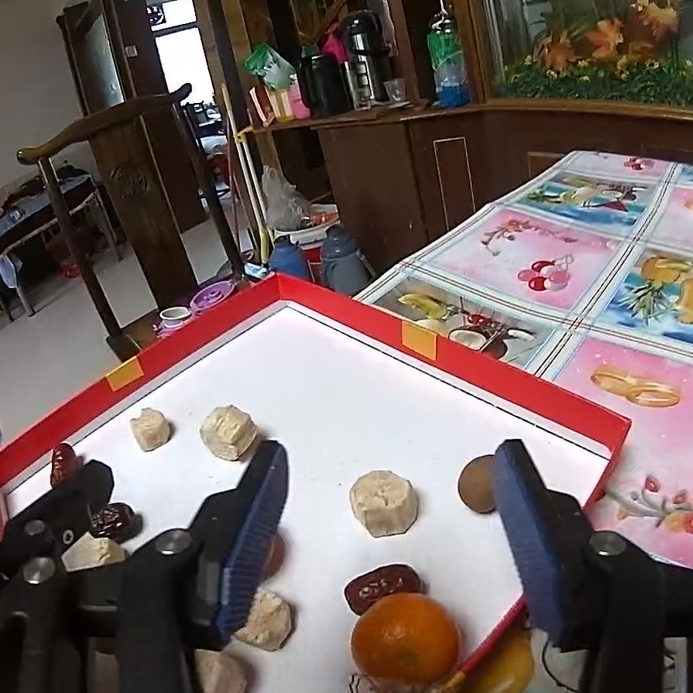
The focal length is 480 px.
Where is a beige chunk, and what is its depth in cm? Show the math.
Location: (384, 503)
Endpoints: (351, 509), (418, 496)
Apparent size = √((418 - 351)² + (509 - 496)²) = 68 px
Physical size ≈ 2.8 cm
Distance from the camera = focal length × physical size / apparent size = 480 × 2.8 / 68 = 19.8 cm
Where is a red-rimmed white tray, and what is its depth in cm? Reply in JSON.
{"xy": [549, 399], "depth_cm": 21.3}
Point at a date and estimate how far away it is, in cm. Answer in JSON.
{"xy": [382, 588], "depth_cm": 15.3}
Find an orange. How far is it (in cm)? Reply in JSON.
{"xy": [406, 635], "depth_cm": 12.7}
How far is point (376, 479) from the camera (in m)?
0.195
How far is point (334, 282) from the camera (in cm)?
170.6
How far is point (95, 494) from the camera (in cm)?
13.6
